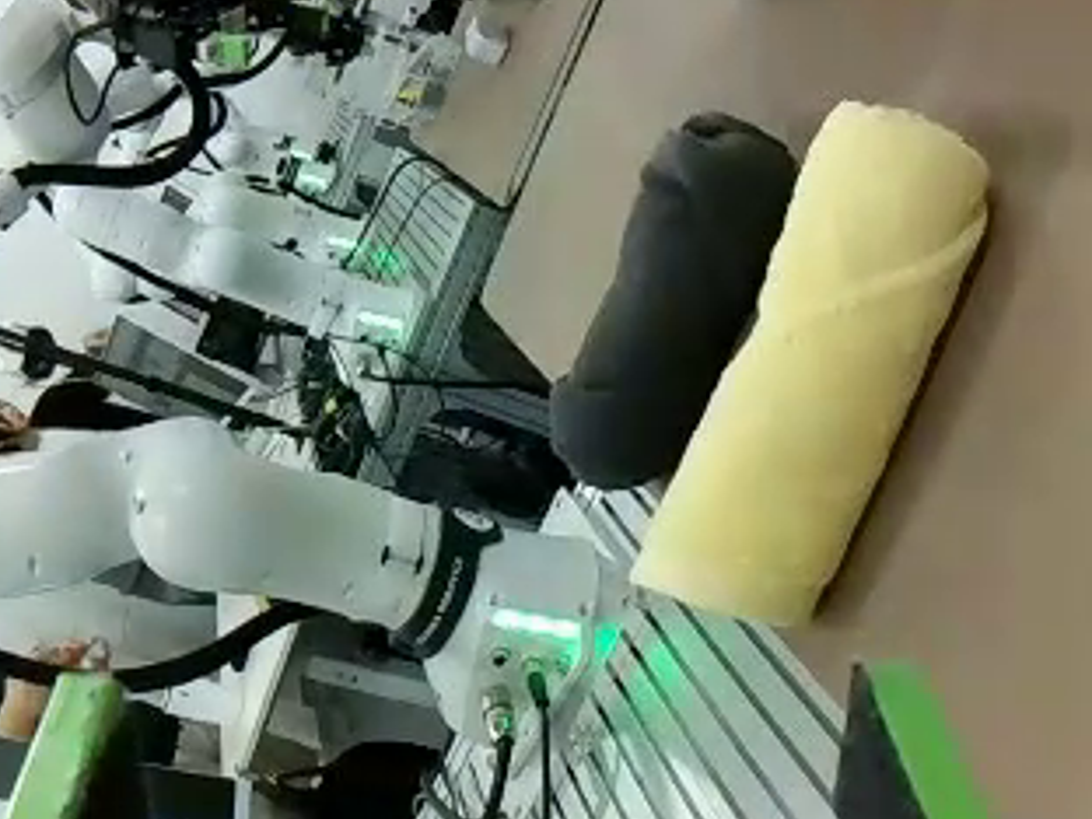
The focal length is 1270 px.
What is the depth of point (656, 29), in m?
0.982
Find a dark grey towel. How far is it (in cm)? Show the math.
Location: (708, 211)
Edge pixels: (598, 483), (747, 124)
Size in the image = √((747 − 598)² + (483 − 124)²) = 389 px
Real size ≈ 20.5 cm
Depth = focal length × real size / size in the image = 1270 × 20.5 / 389 = 66.9 cm
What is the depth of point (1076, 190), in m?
0.456
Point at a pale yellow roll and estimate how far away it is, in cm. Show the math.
Location: (785, 456)
Edge pixels: (720, 610), (926, 123)
Size in the image = √((926 − 720)² + (610 − 123)²) = 529 px
Real size ≈ 21.1 cm
Depth = focal length × real size / size in the image = 1270 × 21.1 / 529 = 50.7 cm
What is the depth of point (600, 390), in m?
0.667
